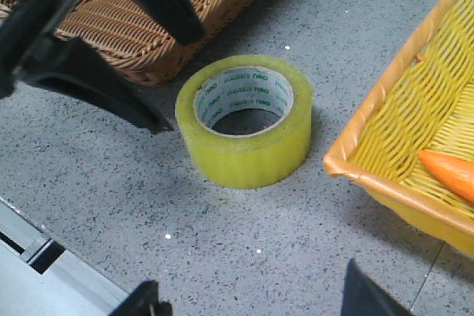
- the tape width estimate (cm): 10.4
